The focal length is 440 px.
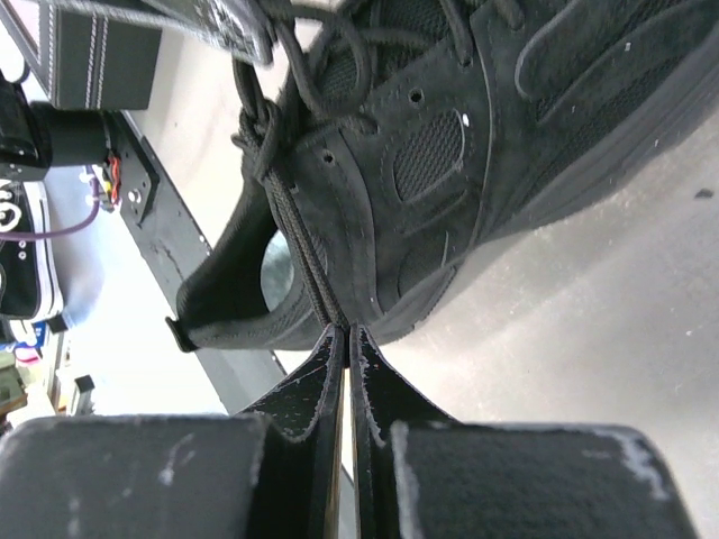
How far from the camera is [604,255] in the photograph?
0.18 meters

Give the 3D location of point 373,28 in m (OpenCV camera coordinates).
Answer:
(0.004, -0.068, 0.121)

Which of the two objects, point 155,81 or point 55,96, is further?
point 155,81

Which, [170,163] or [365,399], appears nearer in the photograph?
[365,399]

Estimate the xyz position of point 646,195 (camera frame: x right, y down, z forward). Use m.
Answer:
(0.110, -0.030, 0.167)

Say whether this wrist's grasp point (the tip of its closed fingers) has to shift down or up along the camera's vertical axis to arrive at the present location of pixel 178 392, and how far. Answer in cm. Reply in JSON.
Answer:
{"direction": "down", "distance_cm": 12.1}

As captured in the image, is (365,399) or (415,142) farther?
(415,142)

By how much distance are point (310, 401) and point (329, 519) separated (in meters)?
0.02

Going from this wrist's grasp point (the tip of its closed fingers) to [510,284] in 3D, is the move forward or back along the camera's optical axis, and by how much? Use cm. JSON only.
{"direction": "forward", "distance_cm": 6.4}

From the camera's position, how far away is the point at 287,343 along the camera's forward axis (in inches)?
7.33

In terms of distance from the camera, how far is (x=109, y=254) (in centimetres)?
55.8

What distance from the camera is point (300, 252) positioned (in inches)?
5.56

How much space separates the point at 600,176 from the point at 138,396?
2.125ft

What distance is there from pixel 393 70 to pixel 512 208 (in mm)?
58

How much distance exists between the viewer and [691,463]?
7.04 inches

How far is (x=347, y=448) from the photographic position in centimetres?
9.2

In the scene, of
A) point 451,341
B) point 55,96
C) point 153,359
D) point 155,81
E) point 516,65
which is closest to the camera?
point 516,65

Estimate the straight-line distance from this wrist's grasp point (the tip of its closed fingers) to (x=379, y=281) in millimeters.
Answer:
20

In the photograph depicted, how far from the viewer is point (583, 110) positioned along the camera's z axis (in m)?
0.13

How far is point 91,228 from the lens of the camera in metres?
0.58

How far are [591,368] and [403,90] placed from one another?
150 mm

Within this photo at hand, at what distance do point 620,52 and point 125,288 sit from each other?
0.57m

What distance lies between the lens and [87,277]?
2.119ft

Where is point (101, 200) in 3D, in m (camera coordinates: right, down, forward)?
(-0.300, -0.085, 0.509)

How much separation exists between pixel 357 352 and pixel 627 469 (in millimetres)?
85

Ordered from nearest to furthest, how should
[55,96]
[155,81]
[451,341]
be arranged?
[451,341] → [55,96] → [155,81]

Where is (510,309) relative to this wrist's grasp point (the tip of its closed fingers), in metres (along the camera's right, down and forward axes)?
(0.078, -0.002, 0.067)
